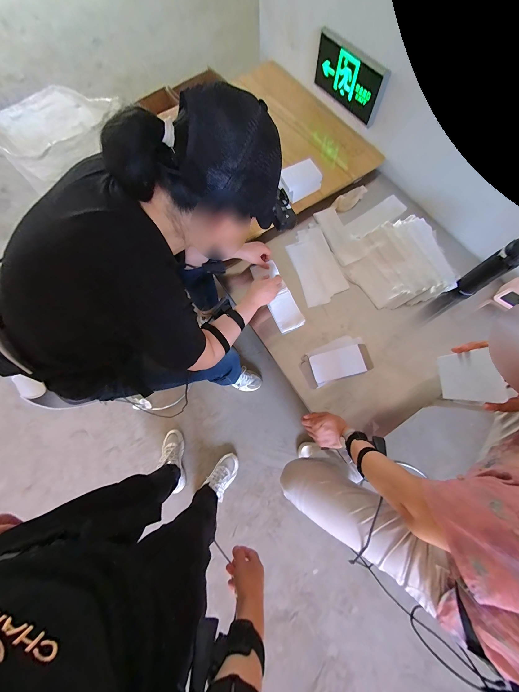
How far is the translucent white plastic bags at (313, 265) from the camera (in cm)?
85.4
